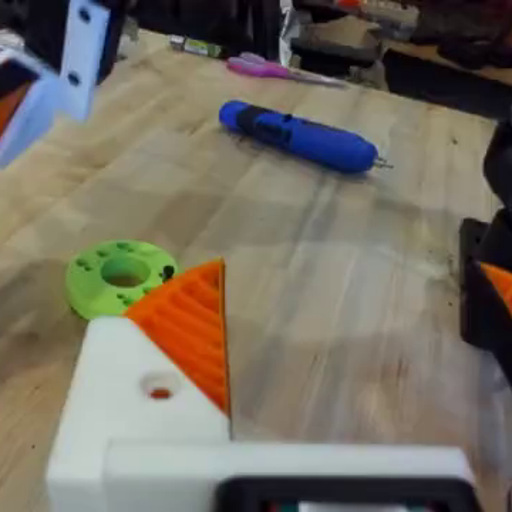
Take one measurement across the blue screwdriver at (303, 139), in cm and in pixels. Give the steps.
Physical size ≈ 4.2 cm
Opposite edges: (298, 154), (311, 121)
Size in pixels = √((311 - 298)² + (154 - 121)²) = 35 px
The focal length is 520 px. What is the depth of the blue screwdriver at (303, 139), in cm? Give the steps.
Depth = focal length × physical size / size in pixels = 520 × 4.2 / 35 = 62.4 cm
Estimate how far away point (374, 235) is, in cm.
53.4
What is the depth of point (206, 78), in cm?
84.0
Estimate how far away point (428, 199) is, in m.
0.61
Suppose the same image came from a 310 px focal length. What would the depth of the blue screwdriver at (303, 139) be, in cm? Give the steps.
Depth = focal length × physical size / size in pixels = 310 × 4.2 / 35 = 37.2 cm
